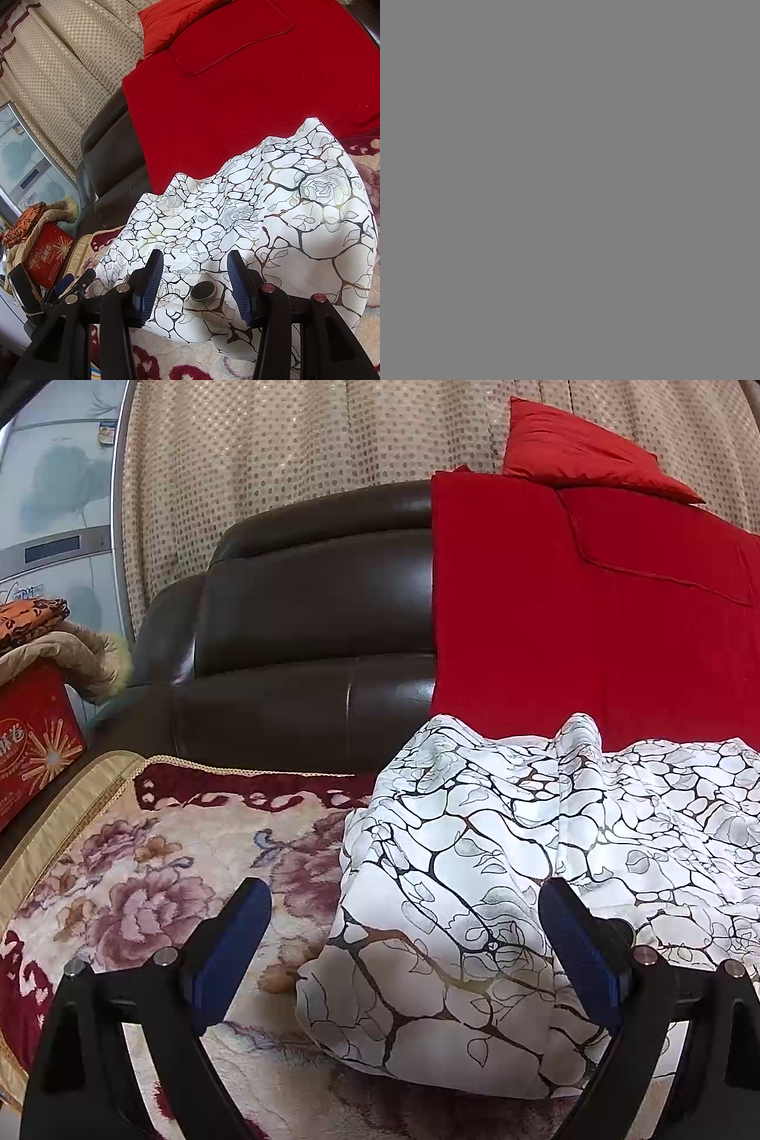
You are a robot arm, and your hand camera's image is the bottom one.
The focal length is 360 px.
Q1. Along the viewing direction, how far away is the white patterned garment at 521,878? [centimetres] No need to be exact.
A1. I'd say 18 centimetres.

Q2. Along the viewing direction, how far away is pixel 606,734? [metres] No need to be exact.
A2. I'd say 0.41 metres.

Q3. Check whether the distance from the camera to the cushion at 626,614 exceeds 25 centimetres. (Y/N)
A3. Y

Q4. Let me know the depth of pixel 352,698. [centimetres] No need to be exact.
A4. Approximately 49 centimetres.

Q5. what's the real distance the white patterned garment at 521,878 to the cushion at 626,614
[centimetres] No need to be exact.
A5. Just about 47 centimetres.

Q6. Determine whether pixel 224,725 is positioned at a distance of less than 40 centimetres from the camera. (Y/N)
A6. N

